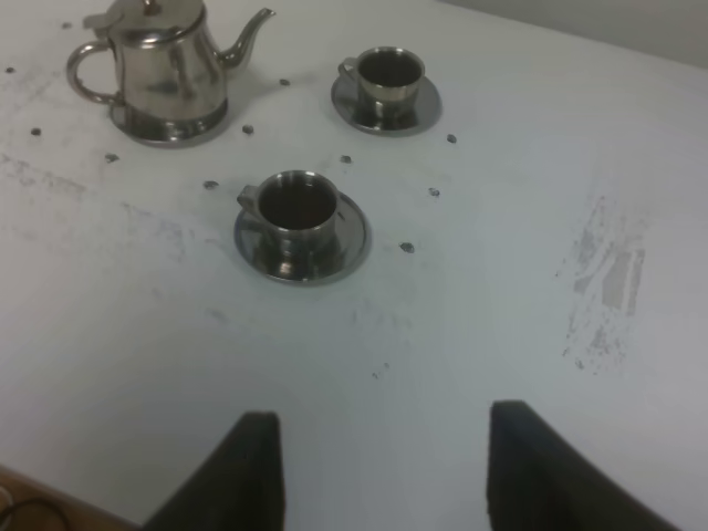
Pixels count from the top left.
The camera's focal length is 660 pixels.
How far away from the viewer does the teapot at column 167, row 65 sit?
19.5 inches.

How distant is the teapot at column 167, row 65 from the surface at column 44, row 308?
7.7 inches.

Depth reading at the surface at column 441, row 18?
27.2 inches.

Is the surface at column 675, row 70 or is the surface at column 44, row 308 the farther one from the camera?
The surface at column 675, row 70.

I want to know how far the surface at column 70, row 41 is from the camera.
24.6 inches.

